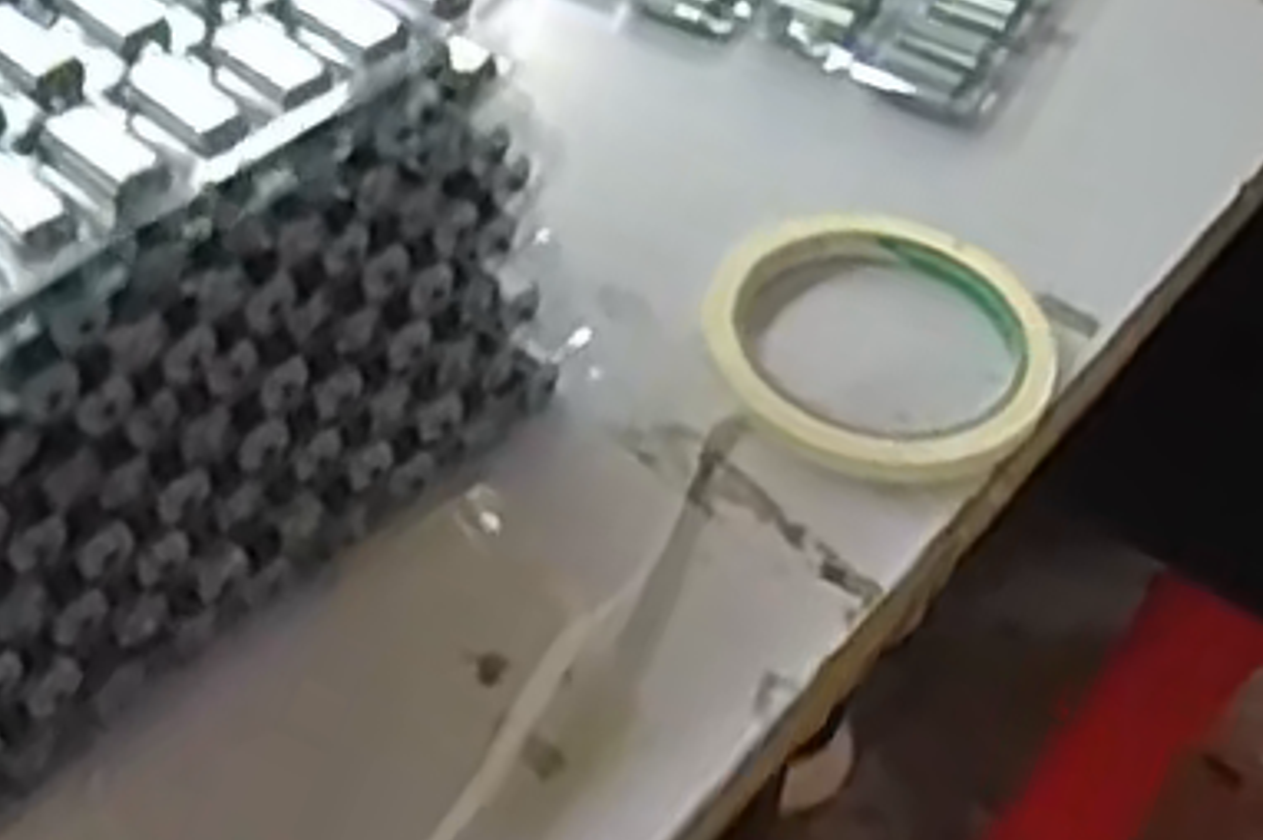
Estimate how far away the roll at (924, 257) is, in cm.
53.3
